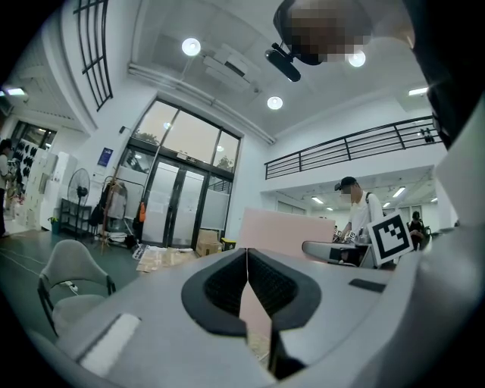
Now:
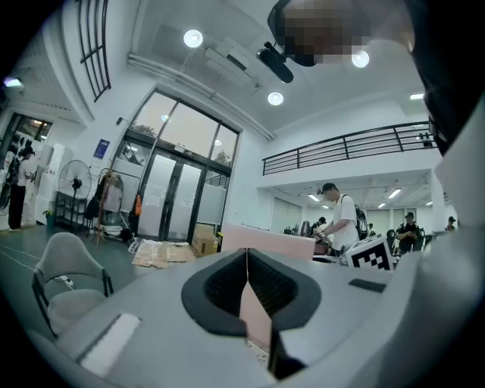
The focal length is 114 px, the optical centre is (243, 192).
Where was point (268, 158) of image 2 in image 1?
[270, 162]
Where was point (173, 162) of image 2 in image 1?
[176, 169]
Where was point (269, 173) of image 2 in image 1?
[271, 177]
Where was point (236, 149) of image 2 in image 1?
[238, 154]
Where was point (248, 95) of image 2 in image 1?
[248, 100]
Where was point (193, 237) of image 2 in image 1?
[197, 243]
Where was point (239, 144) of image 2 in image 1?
[240, 149]
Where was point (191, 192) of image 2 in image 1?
[194, 198]
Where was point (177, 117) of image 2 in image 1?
[179, 124]
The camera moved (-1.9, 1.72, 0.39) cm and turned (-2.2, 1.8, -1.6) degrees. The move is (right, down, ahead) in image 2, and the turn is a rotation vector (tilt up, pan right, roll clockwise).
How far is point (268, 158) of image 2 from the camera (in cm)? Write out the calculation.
In image 1: (270, 162)
Lens distortion: small
With the camera's turn undone = (270, 162) rotated by (2.2, -1.8, 1.6) degrees = (267, 158)
Parallax in x = 267 - 268 = -1 px, too small to triangulate
Depth ≈ 434.6 cm
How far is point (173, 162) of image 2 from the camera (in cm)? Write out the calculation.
In image 1: (176, 169)
Lens distortion: too large to triangulate
Depth ≈ 278.6 cm
